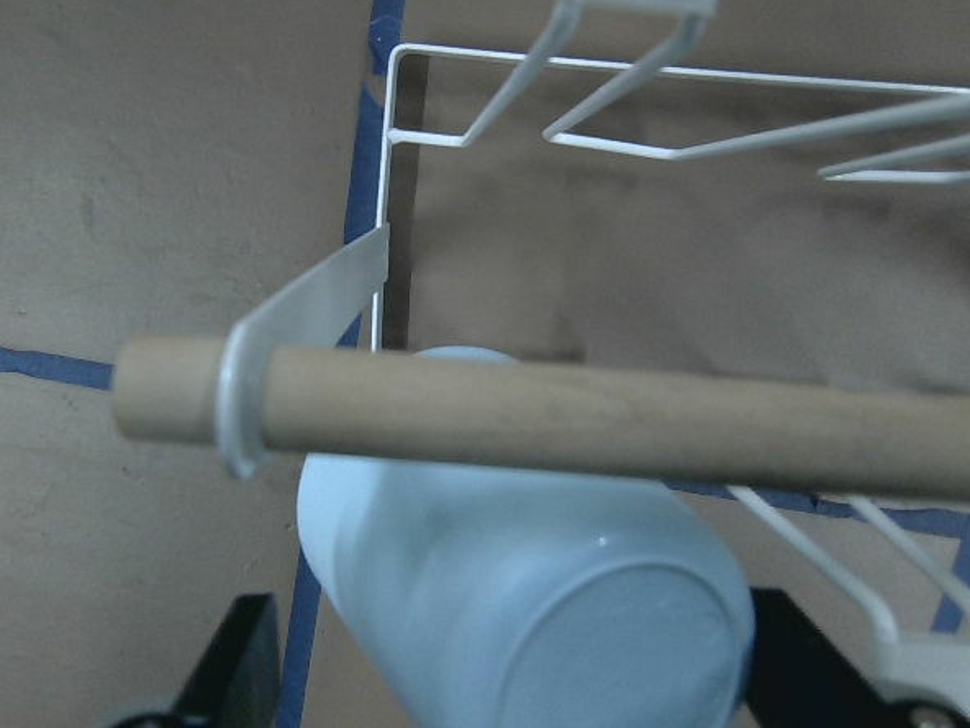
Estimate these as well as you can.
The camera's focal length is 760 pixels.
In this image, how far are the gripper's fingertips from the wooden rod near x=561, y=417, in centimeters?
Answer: 8.8
